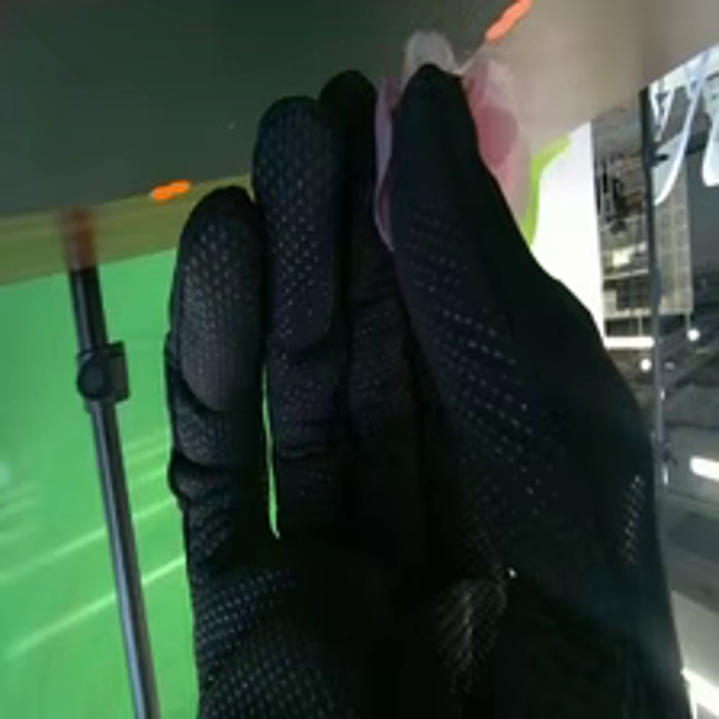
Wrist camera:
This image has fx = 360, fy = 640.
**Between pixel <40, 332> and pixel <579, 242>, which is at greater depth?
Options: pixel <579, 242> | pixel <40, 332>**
pixel <579, 242>

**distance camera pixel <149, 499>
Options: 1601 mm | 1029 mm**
1029 mm

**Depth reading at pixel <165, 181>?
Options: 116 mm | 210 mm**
210 mm

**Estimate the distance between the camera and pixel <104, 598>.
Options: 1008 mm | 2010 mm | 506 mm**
1008 mm

